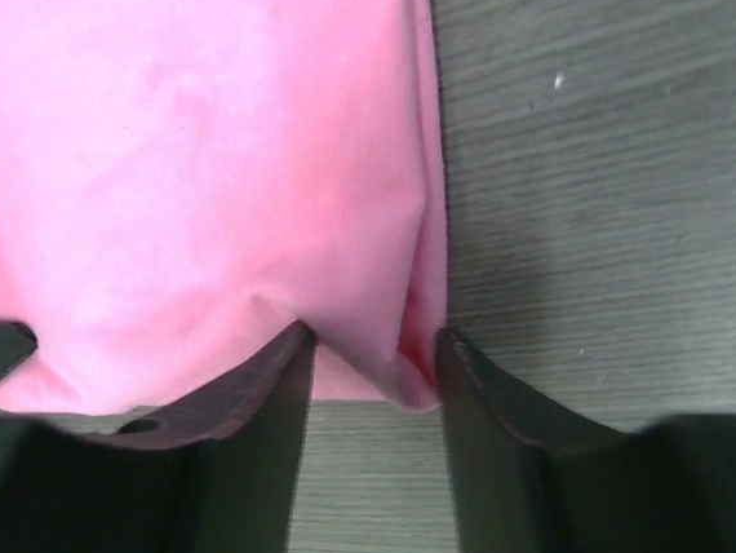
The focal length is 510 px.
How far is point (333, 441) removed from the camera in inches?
6.73

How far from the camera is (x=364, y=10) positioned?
0.134m

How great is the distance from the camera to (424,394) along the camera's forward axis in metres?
0.149

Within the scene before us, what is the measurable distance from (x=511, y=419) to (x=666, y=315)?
0.074m

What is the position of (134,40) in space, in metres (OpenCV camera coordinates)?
(-0.073, -0.074, 0.160)

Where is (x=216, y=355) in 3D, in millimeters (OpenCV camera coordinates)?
(-48, 25, 161)

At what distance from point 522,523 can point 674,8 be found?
0.124 m

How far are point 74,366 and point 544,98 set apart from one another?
0.181 meters

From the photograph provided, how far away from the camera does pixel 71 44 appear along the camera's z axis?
0.557 ft

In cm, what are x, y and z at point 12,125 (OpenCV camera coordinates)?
(-12.9, -5.4, 18.5)

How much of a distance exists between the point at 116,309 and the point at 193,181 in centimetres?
5.3

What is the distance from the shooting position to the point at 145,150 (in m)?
0.163

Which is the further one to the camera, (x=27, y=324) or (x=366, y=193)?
(x=27, y=324)

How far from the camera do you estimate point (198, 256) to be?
16.0 cm

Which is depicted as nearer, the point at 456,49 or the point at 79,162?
the point at 456,49

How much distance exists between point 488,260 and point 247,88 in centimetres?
8.6

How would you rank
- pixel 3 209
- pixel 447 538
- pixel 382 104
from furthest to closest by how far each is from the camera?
pixel 3 209, pixel 447 538, pixel 382 104

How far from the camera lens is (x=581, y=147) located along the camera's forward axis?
131 millimetres

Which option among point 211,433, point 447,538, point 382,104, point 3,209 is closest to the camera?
point 211,433

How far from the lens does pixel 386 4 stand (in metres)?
0.132

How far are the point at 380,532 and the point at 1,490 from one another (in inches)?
6.08

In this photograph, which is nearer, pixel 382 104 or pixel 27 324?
pixel 382 104

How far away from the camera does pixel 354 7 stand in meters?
0.134
